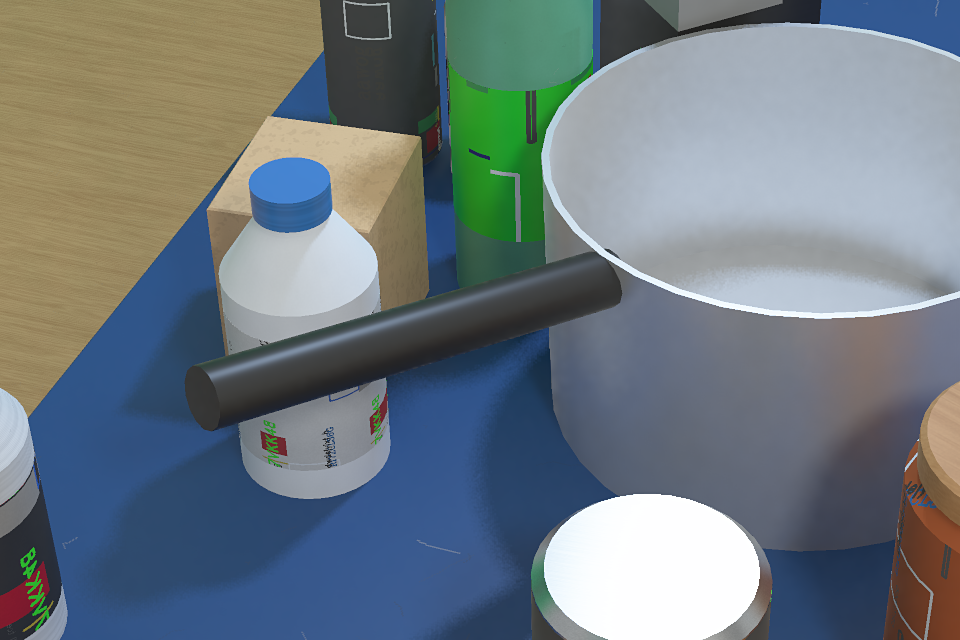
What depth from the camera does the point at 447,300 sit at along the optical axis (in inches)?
29.09

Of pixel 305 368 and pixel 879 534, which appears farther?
pixel 879 534

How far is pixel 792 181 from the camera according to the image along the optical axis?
945 millimetres

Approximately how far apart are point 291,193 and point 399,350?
0.310 ft

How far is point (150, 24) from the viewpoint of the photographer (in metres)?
2.520

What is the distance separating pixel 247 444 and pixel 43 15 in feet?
5.887

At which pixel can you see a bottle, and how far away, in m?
(295, 294), 0.792 m

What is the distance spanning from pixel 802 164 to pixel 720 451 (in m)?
0.192

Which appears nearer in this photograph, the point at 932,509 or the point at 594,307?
the point at 932,509

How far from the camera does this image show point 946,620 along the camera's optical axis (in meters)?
0.682

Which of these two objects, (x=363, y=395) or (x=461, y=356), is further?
(x=461, y=356)

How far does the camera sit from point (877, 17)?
112.7 cm

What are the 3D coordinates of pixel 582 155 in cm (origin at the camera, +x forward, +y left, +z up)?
(88.3, -4.2, 6.7)

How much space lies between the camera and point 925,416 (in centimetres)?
68.5

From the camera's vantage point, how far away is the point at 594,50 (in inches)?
43.66

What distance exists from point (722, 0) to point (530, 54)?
96 millimetres

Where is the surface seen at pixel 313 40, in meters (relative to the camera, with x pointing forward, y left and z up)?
(2.482, 0.192, 0.322)

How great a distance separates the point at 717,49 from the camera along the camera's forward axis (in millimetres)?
903
